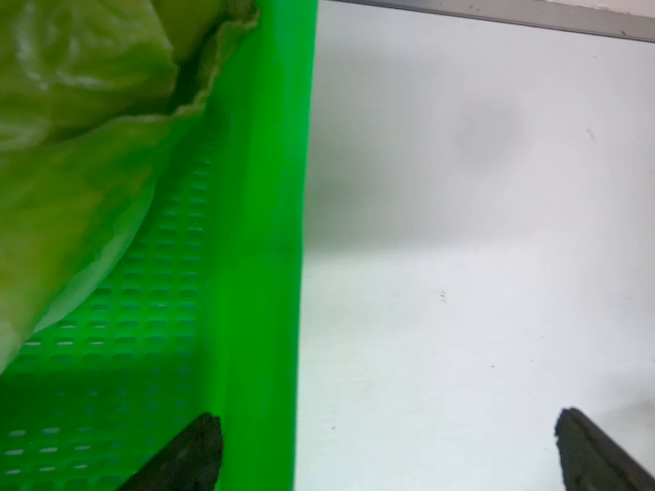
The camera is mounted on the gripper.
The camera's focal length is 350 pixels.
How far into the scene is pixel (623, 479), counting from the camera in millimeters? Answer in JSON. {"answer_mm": 64}
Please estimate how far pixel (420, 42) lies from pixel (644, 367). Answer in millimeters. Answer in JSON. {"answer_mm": 240}
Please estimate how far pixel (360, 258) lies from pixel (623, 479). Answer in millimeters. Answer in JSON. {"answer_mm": 139}
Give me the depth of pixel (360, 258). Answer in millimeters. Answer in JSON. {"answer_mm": 190}
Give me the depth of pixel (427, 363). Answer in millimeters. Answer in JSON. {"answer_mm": 185}
